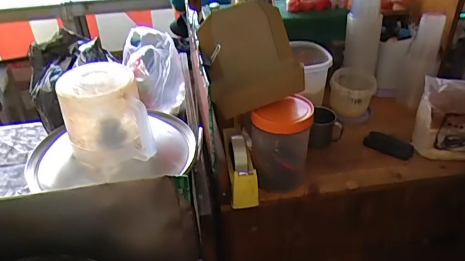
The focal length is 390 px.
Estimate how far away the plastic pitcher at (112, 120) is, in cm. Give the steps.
Endpoints: (91, 62), (119, 163)
Actual span ≈ 18.8 cm
Span in the image = √((119 - 91)² + (163 - 62)²) = 105 px
Depth = focal length · actual span / span in the image = 390 · 18.8 / 105 = 69.8 cm
